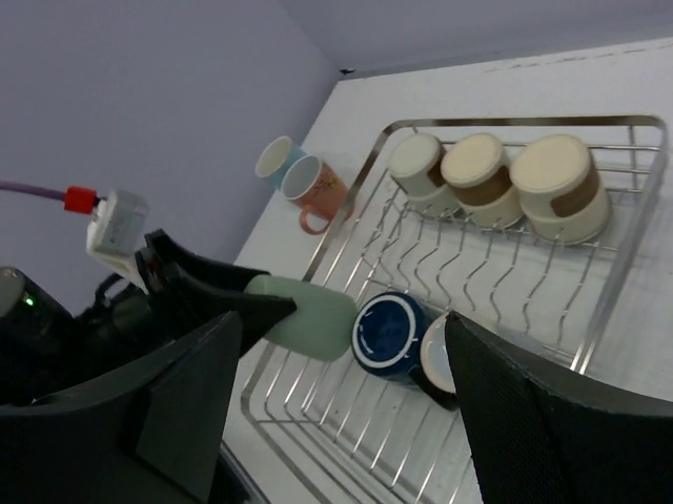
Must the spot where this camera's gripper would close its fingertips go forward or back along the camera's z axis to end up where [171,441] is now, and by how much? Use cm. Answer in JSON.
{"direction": "back", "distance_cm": 6.1}

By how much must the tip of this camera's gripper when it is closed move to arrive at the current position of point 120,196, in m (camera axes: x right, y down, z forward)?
(-0.158, -0.062, 0.141)

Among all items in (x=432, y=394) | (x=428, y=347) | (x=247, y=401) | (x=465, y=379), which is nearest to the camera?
(x=465, y=379)

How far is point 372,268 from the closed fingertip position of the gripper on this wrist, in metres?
0.439

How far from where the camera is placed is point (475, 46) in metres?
0.651

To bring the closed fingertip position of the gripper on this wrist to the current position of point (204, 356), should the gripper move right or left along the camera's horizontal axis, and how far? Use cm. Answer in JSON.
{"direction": "left", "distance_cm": 3.5}

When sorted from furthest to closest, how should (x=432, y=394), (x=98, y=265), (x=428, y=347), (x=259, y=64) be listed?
(x=259, y=64), (x=98, y=265), (x=432, y=394), (x=428, y=347)

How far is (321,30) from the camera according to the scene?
827mm

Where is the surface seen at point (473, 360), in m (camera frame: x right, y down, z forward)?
(0.035, 0.028, 0.113)

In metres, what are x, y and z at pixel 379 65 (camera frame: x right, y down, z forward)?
(0.069, -0.390, 0.831)

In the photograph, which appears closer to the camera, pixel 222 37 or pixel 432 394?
pixel 432 394

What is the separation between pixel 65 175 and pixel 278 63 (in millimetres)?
447

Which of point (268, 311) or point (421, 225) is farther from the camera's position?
point (421, 225)

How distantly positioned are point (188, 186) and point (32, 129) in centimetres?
24.9

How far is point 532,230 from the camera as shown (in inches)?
17.15

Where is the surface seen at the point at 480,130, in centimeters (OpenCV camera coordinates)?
(18.9, -17.9, 57.7)

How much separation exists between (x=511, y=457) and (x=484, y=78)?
0.637 meters

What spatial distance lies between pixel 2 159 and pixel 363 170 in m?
0.538

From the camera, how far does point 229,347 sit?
13.1 centimetres

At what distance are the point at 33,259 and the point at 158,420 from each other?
0.742 meters

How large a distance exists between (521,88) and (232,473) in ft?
2.199

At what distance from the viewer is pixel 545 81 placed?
539mm

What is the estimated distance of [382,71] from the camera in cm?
82.2

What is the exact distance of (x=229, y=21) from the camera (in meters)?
0.756

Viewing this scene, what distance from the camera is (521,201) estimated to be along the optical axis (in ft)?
1.290

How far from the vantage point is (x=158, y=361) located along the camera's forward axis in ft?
0.308

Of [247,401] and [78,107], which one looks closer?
[247,401]
